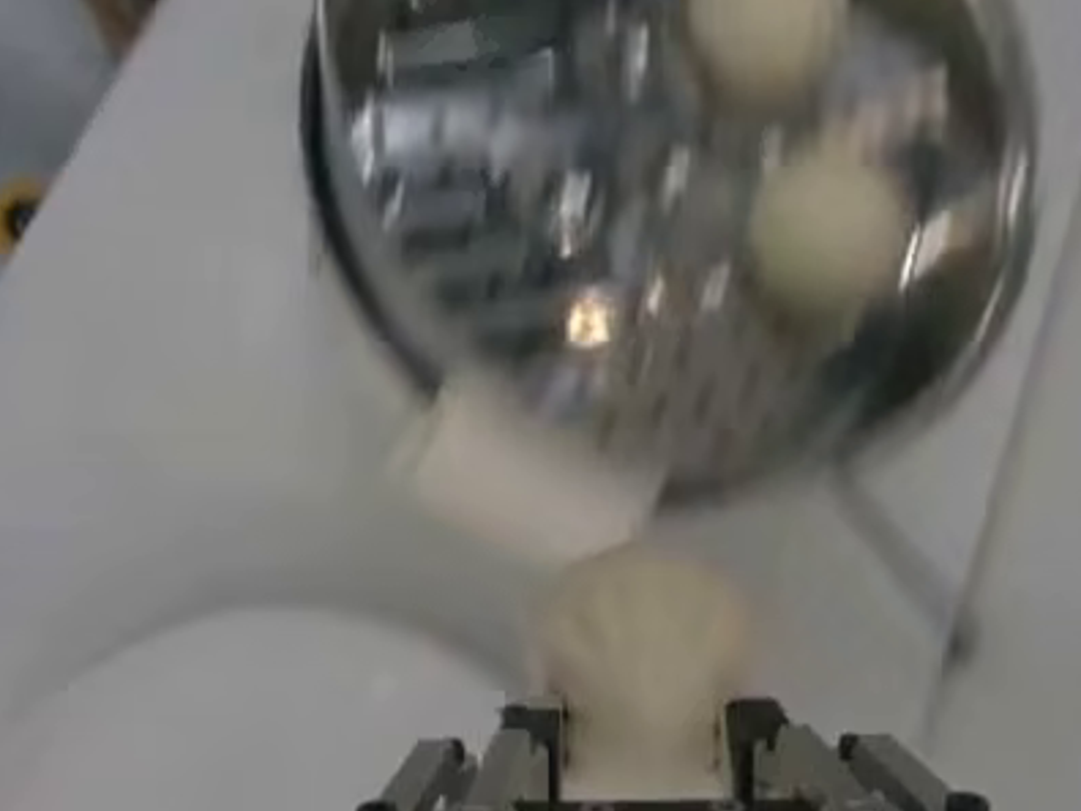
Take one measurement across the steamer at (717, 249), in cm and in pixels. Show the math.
Physical size: about 28.2 cm
Edges: (331, 249), (1027, 249)
Size in the image = 1027 - 331 = 696 px
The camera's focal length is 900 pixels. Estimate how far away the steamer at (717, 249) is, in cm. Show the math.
Depth = focal length * physical size / size in the image = 900 * 28.2 / 696 = 36.5 cm
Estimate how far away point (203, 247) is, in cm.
46.6
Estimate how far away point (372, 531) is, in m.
0.483
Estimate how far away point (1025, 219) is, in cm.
38.0
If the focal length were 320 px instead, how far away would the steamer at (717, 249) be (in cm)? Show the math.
Depth = focal length * physical size / size in the image = 320 * 28.2 / 696 = 13.0 cm
